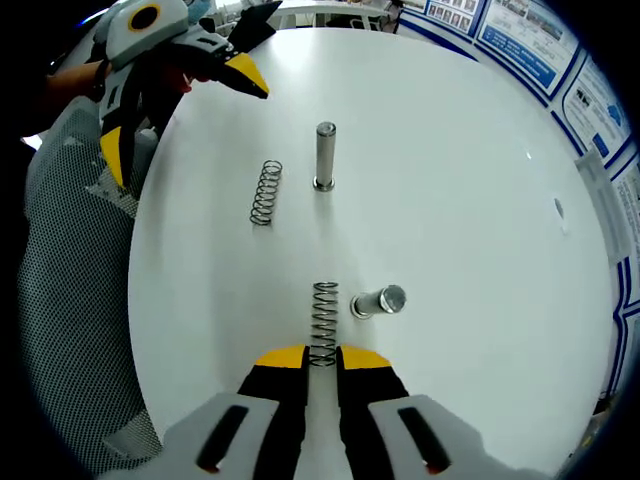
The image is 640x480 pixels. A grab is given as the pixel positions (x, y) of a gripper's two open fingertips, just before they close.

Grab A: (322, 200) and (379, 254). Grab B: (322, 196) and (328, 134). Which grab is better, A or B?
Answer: B

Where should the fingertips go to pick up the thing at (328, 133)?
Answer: [[295, 178], [351, 147]]

